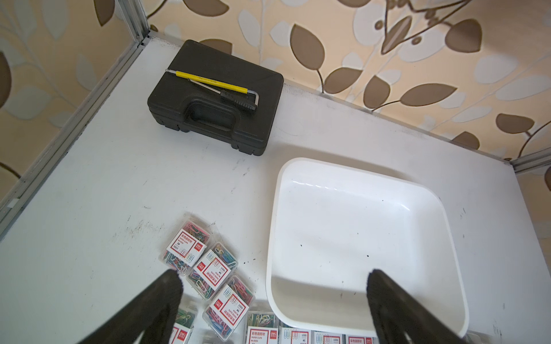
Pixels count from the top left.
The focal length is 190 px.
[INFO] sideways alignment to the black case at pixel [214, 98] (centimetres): left 11.7
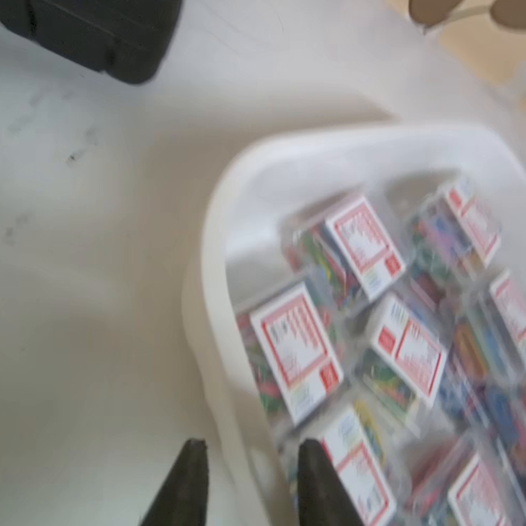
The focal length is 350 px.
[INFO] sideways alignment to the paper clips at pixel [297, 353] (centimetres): right 1.7
